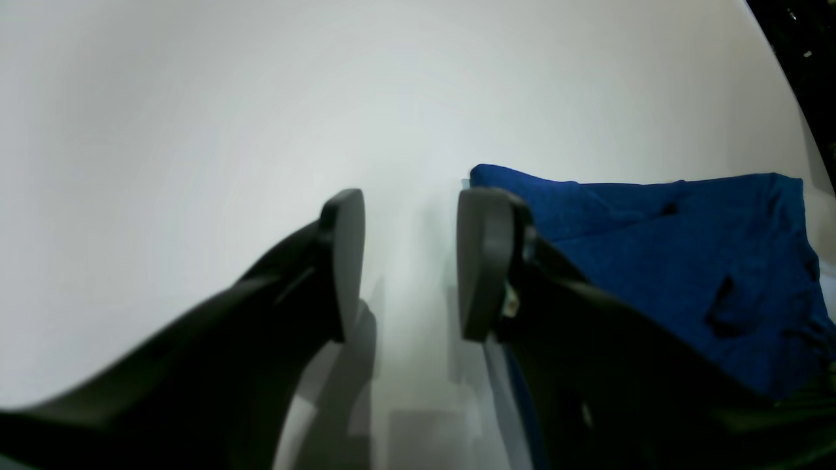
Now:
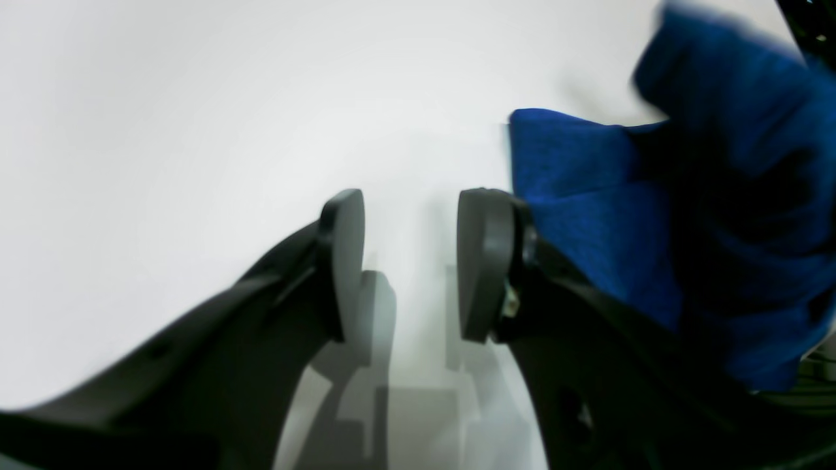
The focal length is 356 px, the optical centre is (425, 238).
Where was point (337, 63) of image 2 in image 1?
[324, 139]
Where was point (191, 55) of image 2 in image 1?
[185, 145]
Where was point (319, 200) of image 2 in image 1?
hidden
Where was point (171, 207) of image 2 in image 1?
[167, 295]
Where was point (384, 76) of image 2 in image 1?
[370, 147]
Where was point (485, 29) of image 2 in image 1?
[466, 90]
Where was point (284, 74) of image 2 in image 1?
[274, 154]
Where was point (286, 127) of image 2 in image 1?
[276, 206]
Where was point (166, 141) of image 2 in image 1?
[162, 231]
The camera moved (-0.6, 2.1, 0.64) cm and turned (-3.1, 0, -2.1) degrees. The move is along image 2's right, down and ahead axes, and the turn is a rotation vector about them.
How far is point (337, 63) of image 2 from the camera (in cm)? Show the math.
Match in image 1: (324, 139)
Lens distortion: small
Corrected for the turn = (324, 139) rotated by (3.1, 0, 2.1) degrees = (326, 114)
Shift in y = 114 - 63 = 51 px
Pixels from centre = 114 - 238 = -124 px
Depth = (focal length × move down - pixels from centre × move ahead) / shift = (356 × 2.1 - (-124) × 0.64) / 51 = (747.6 - (-79.36)) / 51 = 826.96 / 51 = 16.2 cm
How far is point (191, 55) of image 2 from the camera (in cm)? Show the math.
Match in image 1: (185, 145)
Lens distortion: small
Corrected for the turn = (185, 145) rotated by (3.1, 0, 2.1) degrees = (185, 115)
Shift in y = 115 - 55 = 60 px
Pixels from centre = 115 - 238 = -123 px
Depth = (focal length × move down - pixels from centre × move ahead) / shift = (356 × 2.1 - (-123) × 0.64) / 60 = (747.6 - (-78.72)) / 60 = 826.32 / 60 = 13.8 cm
